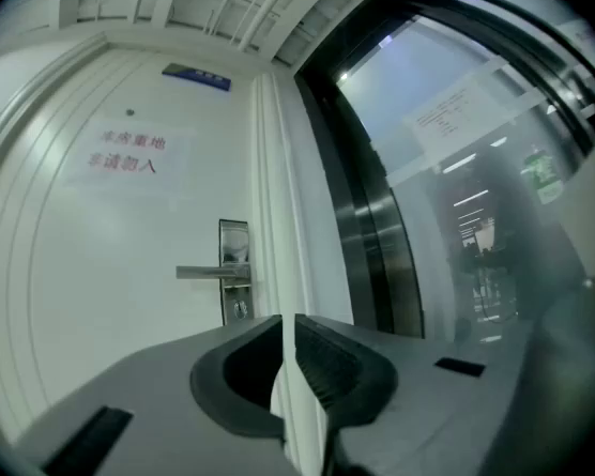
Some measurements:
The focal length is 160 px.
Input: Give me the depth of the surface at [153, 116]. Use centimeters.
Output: 29.8 centimeters
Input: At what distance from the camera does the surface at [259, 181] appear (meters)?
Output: 0.418 meters
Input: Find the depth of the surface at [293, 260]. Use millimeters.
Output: 381 millimeters
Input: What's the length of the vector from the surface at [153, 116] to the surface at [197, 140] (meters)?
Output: 0.171 meters
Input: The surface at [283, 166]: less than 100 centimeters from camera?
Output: yep
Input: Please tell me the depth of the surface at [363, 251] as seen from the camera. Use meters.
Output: 0.491 meters
